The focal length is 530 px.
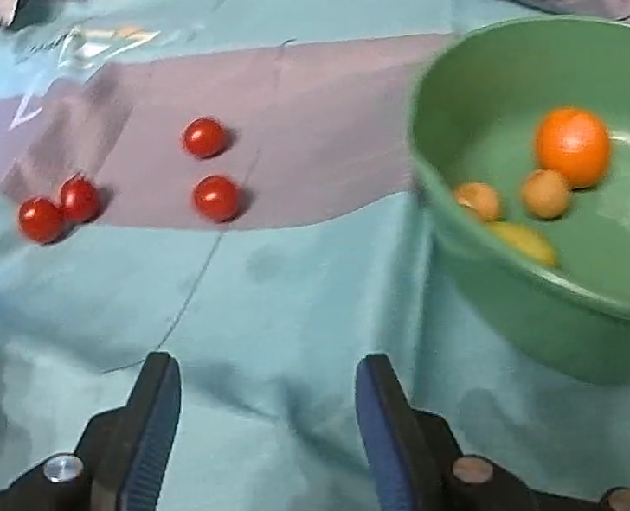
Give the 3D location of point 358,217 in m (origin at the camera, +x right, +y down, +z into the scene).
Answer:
(0.022, -0.019, 0.262)

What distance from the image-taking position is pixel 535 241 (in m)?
0.217

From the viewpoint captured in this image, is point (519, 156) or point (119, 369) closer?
point (119, 369)

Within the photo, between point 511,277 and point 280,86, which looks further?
point 280,86

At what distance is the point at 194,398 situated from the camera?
0.655 ft

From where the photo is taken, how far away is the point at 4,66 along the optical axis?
1.726ft

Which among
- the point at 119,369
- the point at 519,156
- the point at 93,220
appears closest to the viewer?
the point at 119,369

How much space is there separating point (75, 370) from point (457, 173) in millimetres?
213

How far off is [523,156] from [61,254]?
0.940 feet

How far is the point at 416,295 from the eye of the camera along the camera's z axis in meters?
0.218

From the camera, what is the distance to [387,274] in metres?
0.223

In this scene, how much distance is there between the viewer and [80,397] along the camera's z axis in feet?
0.692

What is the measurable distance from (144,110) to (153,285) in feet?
0.584

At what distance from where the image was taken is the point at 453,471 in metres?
0.079

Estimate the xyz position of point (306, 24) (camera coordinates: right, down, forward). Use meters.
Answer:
(-0.005, -0.212, 0.458)

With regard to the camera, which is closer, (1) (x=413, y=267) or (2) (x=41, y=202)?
(1) (x=413, y=267)

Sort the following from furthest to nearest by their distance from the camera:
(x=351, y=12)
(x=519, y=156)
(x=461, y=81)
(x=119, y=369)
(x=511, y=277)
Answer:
1. (x=351, y=12)
2. (x=519, y=156)
3. (x=461, y=81)
4. (x=119, y=369)
5. (x=511, y=277)

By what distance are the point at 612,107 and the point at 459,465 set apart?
0.275 m

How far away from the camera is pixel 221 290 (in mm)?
269

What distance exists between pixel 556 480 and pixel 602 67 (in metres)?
0.226

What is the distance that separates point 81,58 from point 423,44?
35.8 centimetres

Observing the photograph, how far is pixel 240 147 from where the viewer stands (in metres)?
0.347

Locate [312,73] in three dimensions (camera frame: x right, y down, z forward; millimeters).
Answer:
(0, -128, 360)
